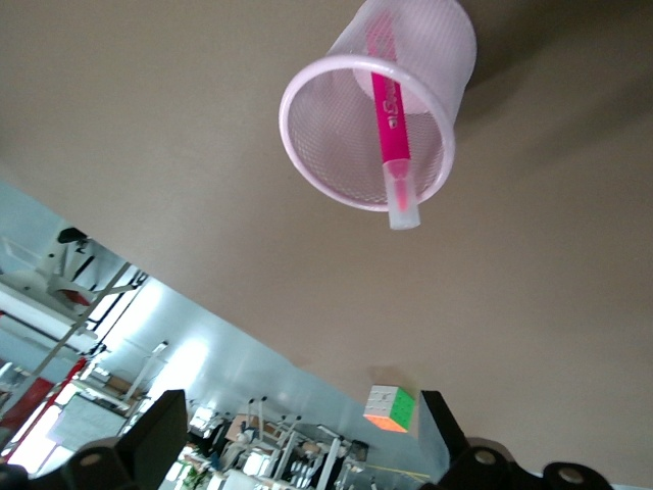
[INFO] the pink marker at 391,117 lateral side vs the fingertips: right
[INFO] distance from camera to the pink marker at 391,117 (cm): 19
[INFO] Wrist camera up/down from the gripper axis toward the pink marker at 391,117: up
